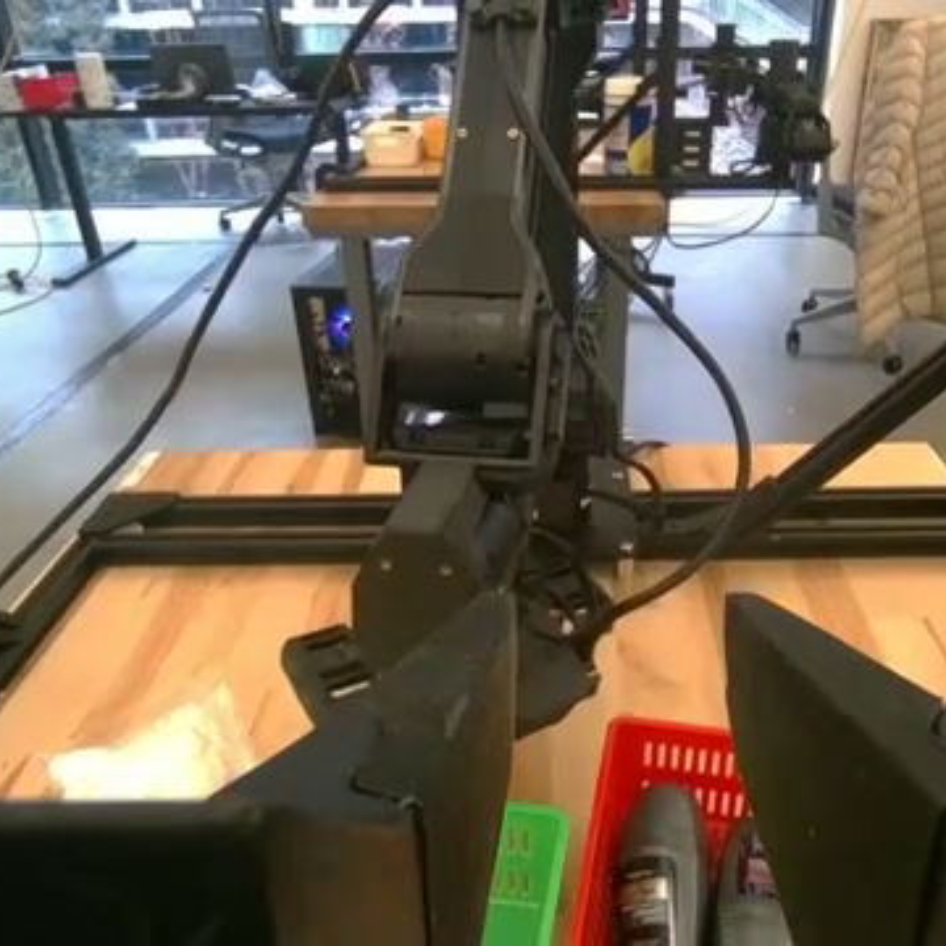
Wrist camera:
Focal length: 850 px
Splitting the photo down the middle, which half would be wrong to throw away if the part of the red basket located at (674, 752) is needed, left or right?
right
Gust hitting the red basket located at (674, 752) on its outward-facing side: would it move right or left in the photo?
left
